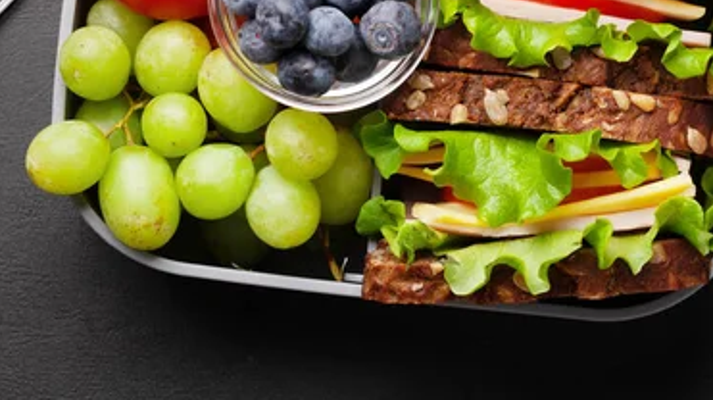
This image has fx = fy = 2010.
The spot at (189, 116) from the seeded bread crust at (564, 277), distance? Reply in plain English. roughly 10.9 centimeters
Give me the range from the camera to the whole grain bread slice at (560, 108). Reply in plain English. Approximately 53.4 centimeters.
Say the depth of the seeded bread crust at (564, 277). Reply in plain English. That's 54.0 centimeters.
Depth reading at the cheese slice at (556, 216)? Reply in plain English. Somewhere near 53.6 centimeters.
the depth at the spot at (652, 239)? Reply in plain English. 53.1 centimeters from the camera.
What's the distance from my viewpoint to the spot at (189, 116)? Reply in plain English. Maybe 53.8 centimeters.
Straight-line distance, the whole grain bread slice at (560, 108) to the cheese slice at (556, 216)? Reply in plain English. ~2.9 centimeters
What's the z-distance of the spot at (448, 245) from the camera? Reply in plain English. About 54.0 centimeters from the camera.
